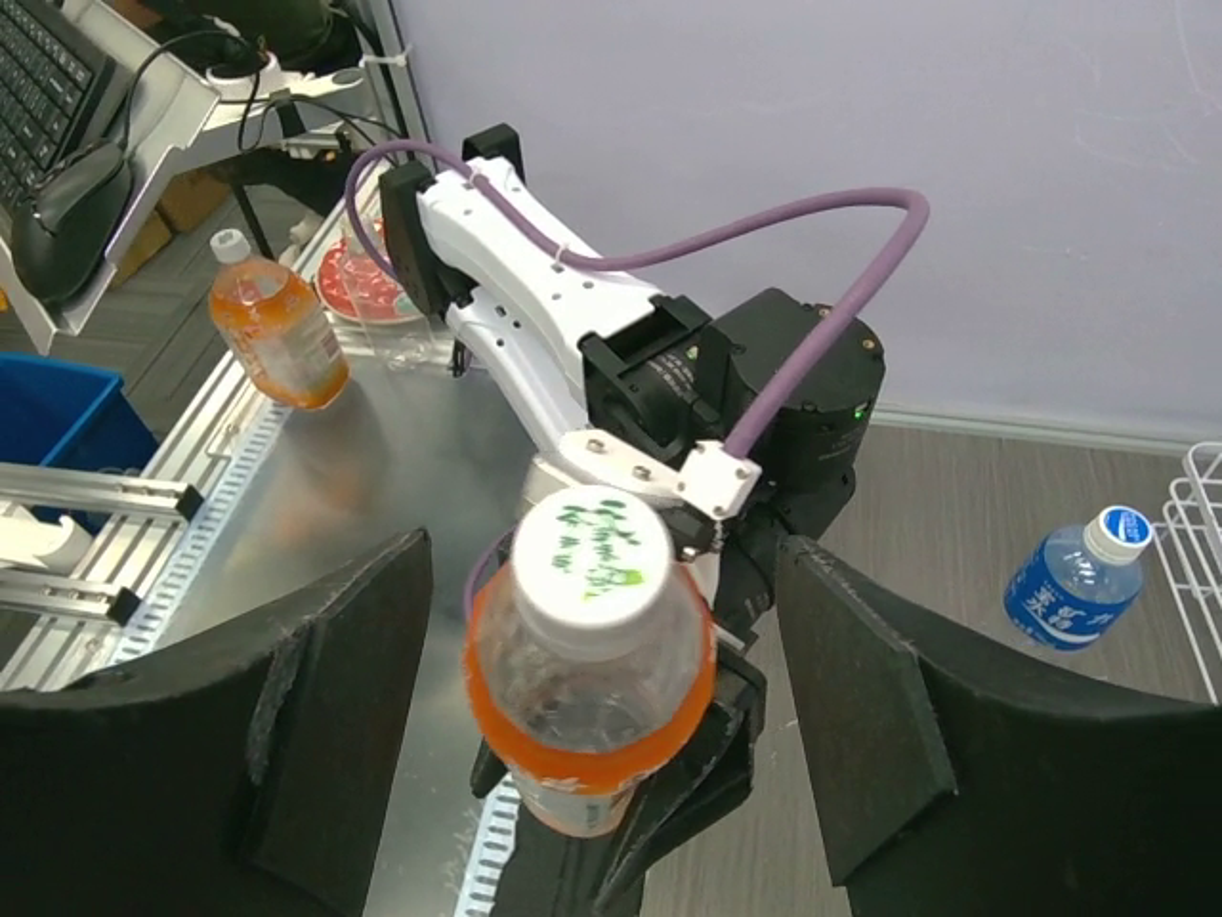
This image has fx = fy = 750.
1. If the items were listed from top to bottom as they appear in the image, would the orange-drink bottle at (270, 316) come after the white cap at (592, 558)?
no
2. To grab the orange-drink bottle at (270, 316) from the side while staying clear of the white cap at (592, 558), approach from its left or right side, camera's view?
left
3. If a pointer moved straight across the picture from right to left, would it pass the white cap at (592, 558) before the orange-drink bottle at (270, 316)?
yes
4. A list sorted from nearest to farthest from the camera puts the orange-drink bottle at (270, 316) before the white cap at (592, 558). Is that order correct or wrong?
wrong
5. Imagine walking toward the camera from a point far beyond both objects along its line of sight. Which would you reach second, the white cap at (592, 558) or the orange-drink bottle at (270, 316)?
the white cap
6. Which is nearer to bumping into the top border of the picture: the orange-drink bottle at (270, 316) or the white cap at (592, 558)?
the orange-drink bottle
